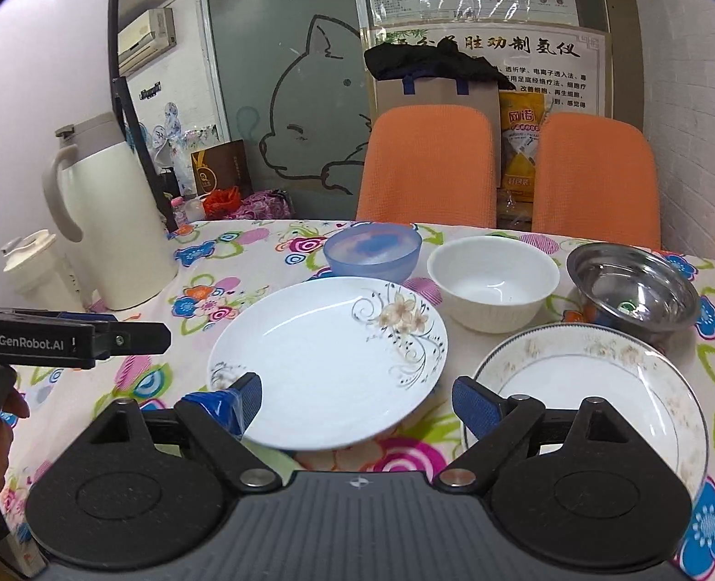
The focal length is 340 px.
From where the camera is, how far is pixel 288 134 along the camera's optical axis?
1529 mm

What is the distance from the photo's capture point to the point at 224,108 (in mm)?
1553

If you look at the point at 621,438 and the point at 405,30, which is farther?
the point at 405,30

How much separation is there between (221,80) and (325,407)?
1.852 metres

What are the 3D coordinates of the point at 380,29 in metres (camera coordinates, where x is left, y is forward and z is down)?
(-0.087, 1.068, -1.040)

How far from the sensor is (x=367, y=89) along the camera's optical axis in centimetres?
127.8

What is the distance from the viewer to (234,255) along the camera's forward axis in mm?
482

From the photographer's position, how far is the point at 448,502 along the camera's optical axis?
0.048m

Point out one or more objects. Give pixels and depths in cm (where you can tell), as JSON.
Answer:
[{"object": "white ceramic bowl", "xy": [493, 280], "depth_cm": 32.7}, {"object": "rimmed white plate", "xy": [589, 390], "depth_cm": 20.3}, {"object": "steel bowl", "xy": [633, 287], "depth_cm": 26.0}, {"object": "blue translucent bowl", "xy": [372, 251], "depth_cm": 39.8}, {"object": "smaller cream lidded container", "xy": [34, 271]}]

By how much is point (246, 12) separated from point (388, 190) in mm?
1295

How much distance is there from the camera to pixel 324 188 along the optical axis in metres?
1.628

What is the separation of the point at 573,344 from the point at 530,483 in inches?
8.62

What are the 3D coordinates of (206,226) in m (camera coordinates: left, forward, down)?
(0.295, 0.618, -0.127)

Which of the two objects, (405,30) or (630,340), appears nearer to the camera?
(630,340)

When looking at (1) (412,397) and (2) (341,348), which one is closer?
(1) (412,397)

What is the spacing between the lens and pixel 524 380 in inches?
8.55

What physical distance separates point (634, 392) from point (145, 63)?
8.534 ft

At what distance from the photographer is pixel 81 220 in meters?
0.315
